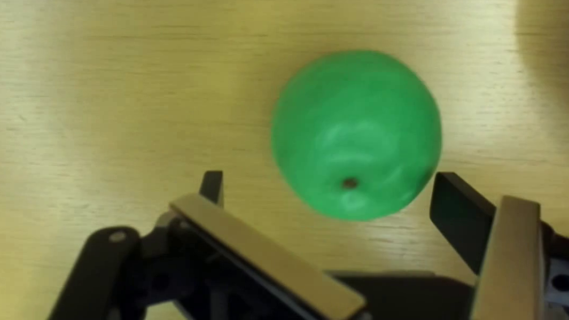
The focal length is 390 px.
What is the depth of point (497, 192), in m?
0.234
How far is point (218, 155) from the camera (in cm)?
24.8
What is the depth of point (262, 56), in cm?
22.9
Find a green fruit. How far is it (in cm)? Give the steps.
Position in the image: (357, 124)
Opposite edges: (272, 135), (441, 135)
Size in the image = 441 − 272 = 169 px
Real size ≈ 7.4 cm
Distance = focal length × real size ÷ size in the image = 390 × 7.4 ÷ 169 = 17.1 cm
